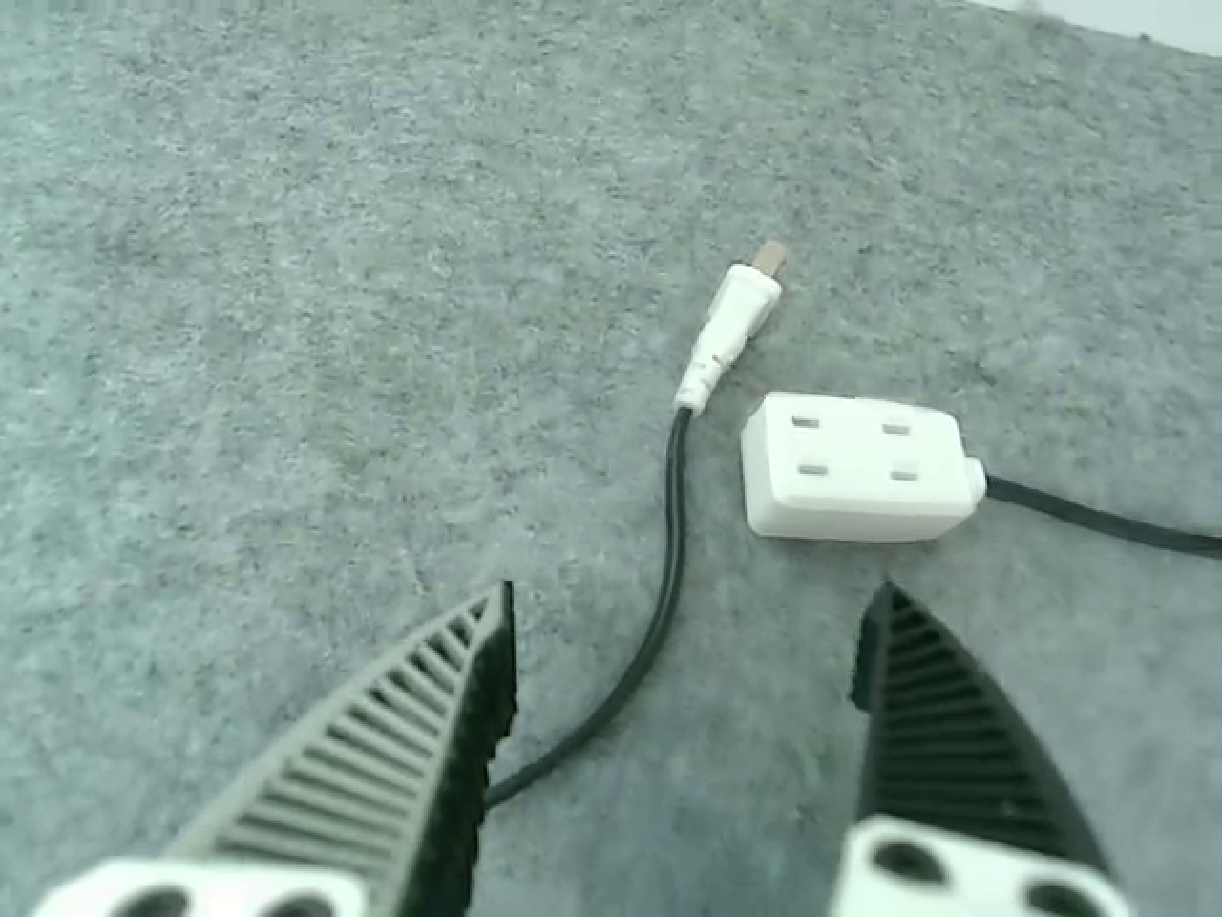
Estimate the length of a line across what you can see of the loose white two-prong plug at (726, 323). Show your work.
Actual span ≈ 1.1 cm
Edge pixels: (709, 315), (751, 336)
Span in pixels = √((751 - 709)² + (336 - 315)²) = 47 px
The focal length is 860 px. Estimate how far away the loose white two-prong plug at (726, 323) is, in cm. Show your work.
Distance = focal length × actual span / span in pixels = 860 × 1.1 / 47 = 20.1 cm
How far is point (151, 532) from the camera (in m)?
0.176
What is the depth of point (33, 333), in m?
0.188
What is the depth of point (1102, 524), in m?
0.204
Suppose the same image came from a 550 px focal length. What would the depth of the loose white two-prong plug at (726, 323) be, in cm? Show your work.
Distance = focal length × actual span / span in pixels = 550 × 1.1 / 47 = 12.9 cm
